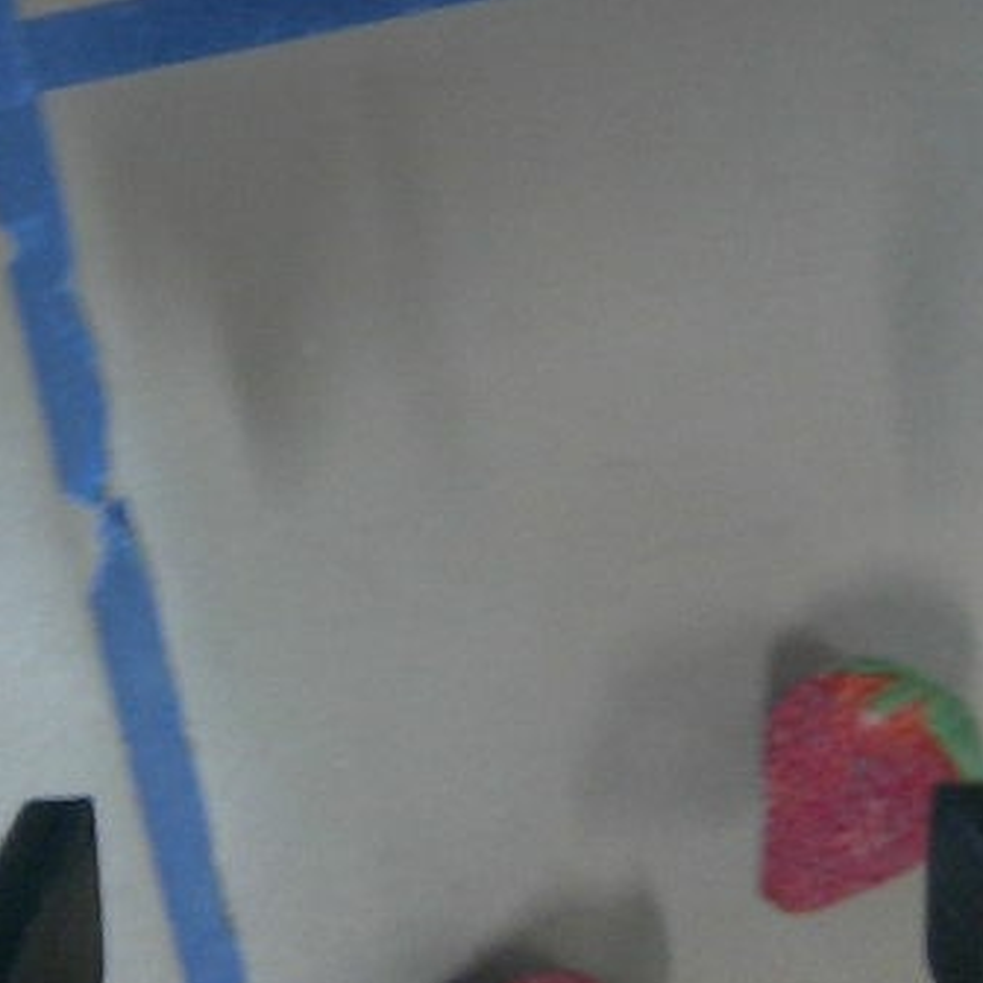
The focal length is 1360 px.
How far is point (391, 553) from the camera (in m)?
0.202
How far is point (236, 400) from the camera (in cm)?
19.6
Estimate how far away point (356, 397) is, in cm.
19.7
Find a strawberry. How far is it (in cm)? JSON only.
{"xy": [870, 735], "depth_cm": 19.4}
